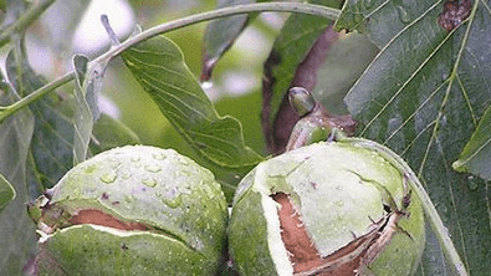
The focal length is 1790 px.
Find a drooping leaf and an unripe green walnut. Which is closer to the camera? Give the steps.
Drooping leaf: at (190, 110), depth ≈ 54.5 cm
Unripe green walnut: at (326, 238), depth ≈ 40.4 cm
Depths: 40.4 < 54.5
Closer to the camera: unripe green walnut
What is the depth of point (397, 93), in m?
0.50
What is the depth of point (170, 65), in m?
0.54
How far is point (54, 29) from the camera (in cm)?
68.7
